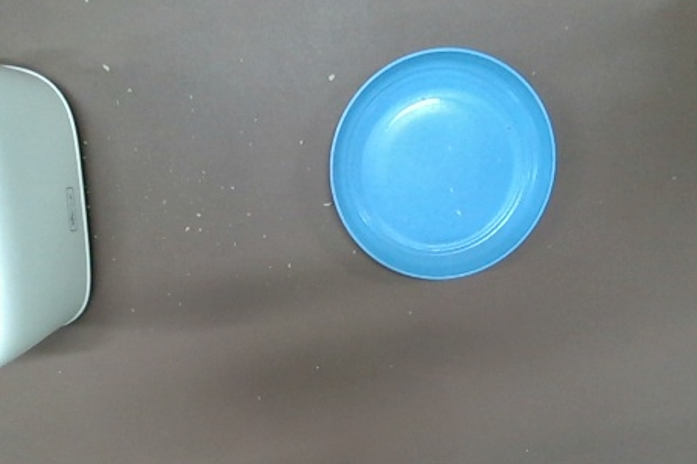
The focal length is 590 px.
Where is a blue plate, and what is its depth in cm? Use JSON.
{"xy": [443, 142], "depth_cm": 52.8}
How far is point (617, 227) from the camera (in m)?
0.559
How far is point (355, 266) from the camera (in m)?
0.565
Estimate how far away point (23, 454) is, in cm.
61.5
